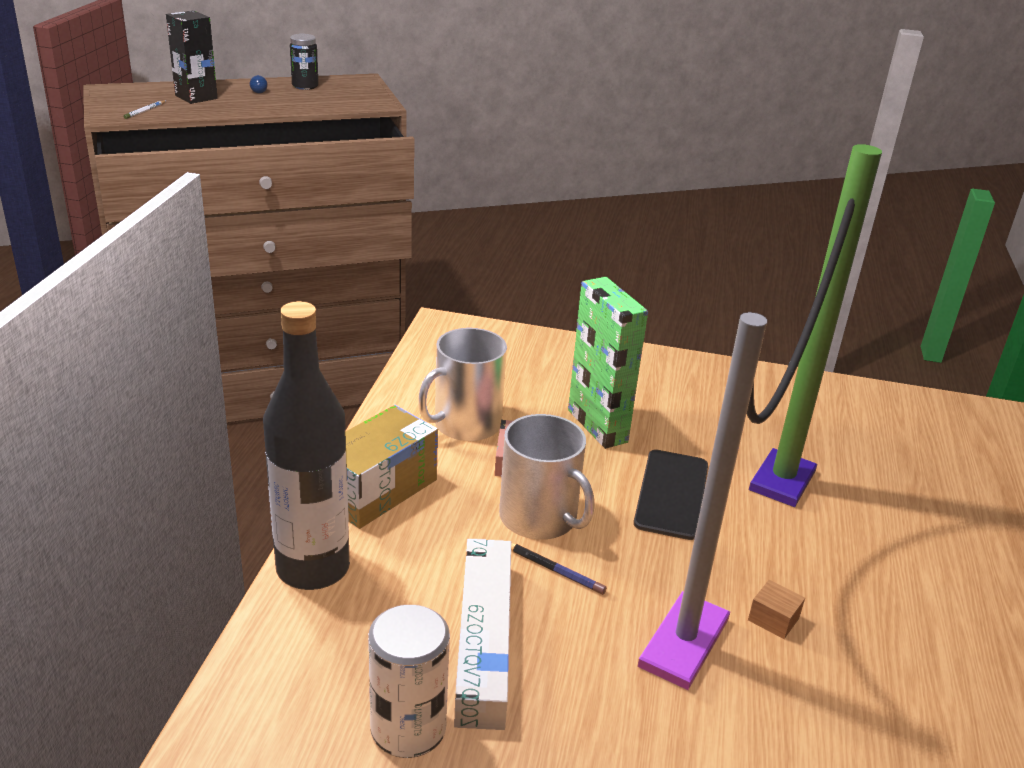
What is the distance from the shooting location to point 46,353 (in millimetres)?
1223

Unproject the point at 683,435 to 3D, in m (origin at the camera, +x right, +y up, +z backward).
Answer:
(0.217, -0.065, -1.313)

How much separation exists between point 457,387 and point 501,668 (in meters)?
0.403

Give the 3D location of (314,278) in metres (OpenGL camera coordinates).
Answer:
(-0.501, 0.268, -2.630)

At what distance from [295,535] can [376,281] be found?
174.3 cm

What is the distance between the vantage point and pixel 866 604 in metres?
1.076

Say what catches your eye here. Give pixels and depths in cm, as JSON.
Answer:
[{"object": "mug", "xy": [467, 384], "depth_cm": 123.0}]

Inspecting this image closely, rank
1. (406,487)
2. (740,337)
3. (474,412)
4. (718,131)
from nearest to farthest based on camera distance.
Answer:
1. (740,337)
2. (406,487)
3. (474,412)
4. (718,131)

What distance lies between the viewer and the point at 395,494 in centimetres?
115.1

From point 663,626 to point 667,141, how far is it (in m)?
3.493

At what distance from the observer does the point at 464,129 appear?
12.866 feet

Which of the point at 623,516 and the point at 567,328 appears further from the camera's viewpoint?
the point at 567,328

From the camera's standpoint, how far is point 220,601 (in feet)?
6.139

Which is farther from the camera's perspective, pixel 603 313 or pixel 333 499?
pixel 603 313

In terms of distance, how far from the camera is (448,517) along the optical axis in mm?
1152

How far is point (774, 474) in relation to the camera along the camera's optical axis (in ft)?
4.036

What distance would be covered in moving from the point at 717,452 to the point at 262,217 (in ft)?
5.668

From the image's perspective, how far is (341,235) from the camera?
8.083 ft
